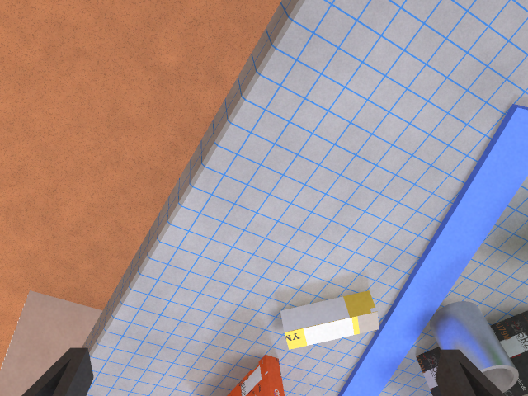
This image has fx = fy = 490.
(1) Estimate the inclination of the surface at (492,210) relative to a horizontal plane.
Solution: 0 deg
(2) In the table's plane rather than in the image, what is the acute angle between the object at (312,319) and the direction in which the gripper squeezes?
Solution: 12 deg
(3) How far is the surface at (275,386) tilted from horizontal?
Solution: 90 deg
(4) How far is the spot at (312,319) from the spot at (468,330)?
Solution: 0.11 metres
